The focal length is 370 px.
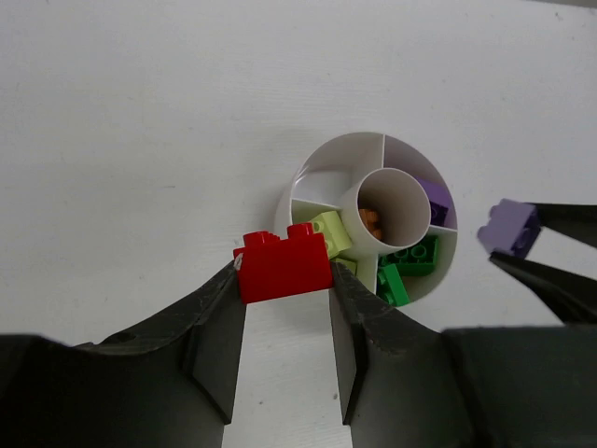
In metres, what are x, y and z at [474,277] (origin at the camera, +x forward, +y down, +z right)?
(0.415, 0.055, 0.198)

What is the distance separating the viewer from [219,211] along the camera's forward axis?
0.355m

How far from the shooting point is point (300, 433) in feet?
1.079

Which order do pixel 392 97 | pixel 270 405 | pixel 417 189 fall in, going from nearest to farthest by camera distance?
pixel 417 189
pixel 270 405
pixel 392 97

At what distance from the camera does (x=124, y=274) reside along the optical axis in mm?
320

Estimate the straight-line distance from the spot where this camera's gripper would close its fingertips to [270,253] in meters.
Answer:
0.025

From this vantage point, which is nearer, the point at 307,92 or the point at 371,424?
the point at 371,424

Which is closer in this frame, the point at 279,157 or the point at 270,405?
the point at 270,405

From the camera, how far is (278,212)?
0.323 metres

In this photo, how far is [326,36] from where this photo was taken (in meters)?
0.437

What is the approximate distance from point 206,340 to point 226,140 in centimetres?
31.5

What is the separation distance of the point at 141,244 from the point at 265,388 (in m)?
0.173

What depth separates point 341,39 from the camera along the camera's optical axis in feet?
1.451

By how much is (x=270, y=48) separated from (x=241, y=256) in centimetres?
35.7

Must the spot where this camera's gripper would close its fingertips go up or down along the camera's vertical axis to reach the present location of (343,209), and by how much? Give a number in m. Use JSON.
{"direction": "up", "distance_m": 0.031}

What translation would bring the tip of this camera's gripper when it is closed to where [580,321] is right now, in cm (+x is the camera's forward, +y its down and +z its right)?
(3.8, 3.2, 15.1)

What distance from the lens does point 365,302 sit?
9.7 cm

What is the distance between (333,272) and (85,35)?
384 mm

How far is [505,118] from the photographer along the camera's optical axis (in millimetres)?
485

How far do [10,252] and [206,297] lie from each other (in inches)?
11.51

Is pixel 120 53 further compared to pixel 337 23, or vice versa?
pixel 337 23

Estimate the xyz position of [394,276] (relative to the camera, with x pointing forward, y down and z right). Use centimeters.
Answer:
(28.0, 3.6, 7.1)

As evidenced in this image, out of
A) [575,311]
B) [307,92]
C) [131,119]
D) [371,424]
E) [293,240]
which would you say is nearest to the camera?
[371,424]

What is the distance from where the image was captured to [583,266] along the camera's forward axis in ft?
1.515

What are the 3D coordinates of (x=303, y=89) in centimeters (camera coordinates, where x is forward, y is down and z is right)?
(41.2, -15.8, 0.3)

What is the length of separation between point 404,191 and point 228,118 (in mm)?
200

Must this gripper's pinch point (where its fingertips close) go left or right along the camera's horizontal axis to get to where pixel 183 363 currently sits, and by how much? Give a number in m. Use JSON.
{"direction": "left", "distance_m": 0.017}
